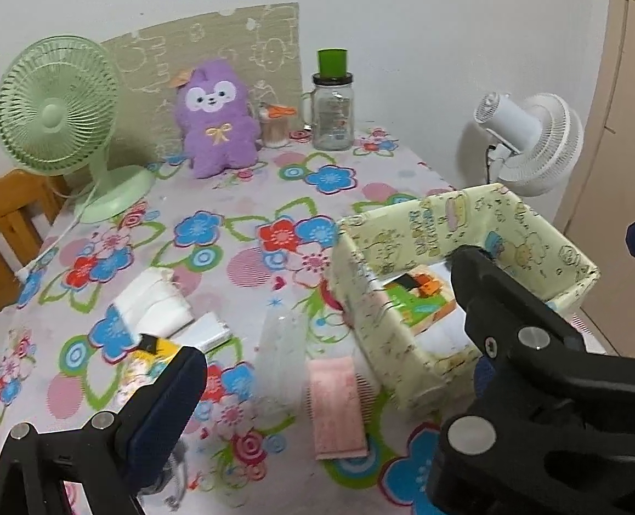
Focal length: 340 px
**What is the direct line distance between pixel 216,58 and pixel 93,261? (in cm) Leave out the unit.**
43

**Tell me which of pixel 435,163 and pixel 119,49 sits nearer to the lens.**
pixel 119,49

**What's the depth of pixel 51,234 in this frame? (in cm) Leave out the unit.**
48

